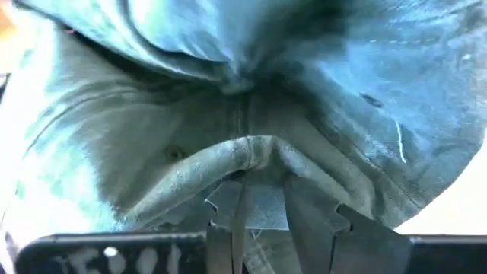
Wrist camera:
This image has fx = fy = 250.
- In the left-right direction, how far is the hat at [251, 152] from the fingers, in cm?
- 0.8 cm left
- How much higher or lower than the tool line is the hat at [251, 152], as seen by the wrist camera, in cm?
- 1.6 cm up
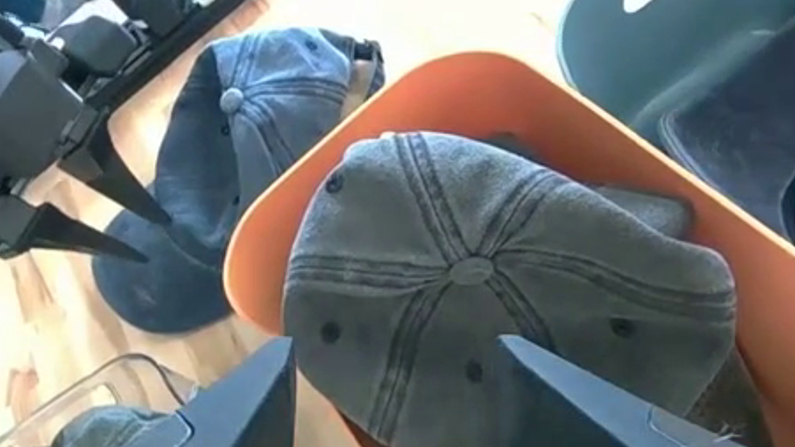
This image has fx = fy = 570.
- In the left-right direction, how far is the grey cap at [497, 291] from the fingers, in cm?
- 4.2 cm right
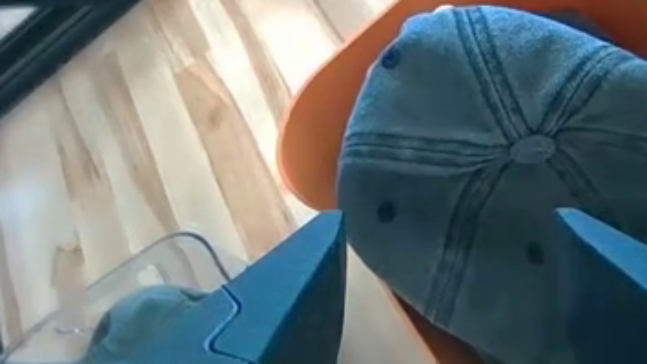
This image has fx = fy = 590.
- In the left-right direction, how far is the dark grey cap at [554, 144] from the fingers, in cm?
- 4.3 cm right
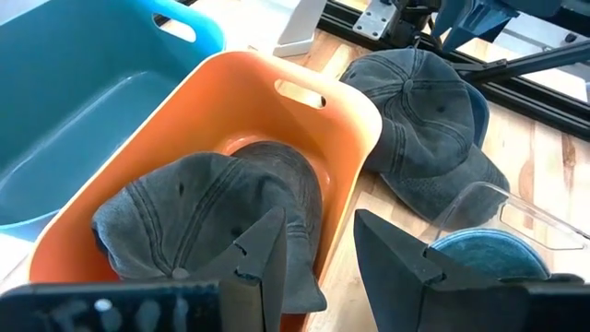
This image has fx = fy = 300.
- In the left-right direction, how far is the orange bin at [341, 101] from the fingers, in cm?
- 3.5 cm right
